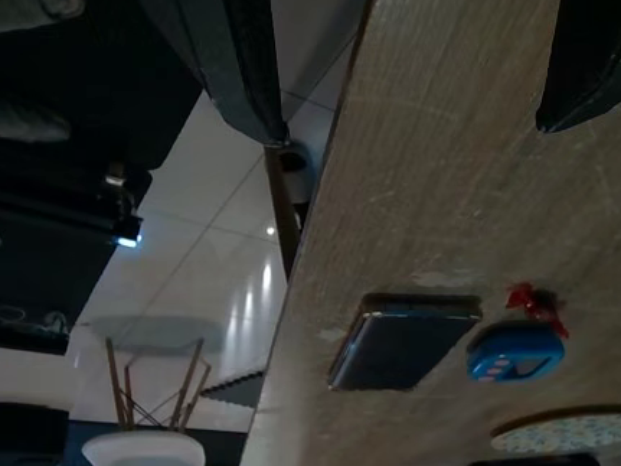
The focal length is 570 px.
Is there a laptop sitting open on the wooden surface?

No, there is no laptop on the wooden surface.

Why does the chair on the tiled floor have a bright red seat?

Its seat is white, not red.

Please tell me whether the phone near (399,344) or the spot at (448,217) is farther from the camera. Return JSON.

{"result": "phone near (399,344)"}

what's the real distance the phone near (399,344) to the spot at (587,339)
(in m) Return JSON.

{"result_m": 0.145}

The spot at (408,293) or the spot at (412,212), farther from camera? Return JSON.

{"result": "spot at (408,293)"}

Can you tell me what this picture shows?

It shows a dim room seen from above a wooden tabletop holding a dark phone, a small blue object and a red wrapped item, with a white chair on the shiny tiled floor beyond.

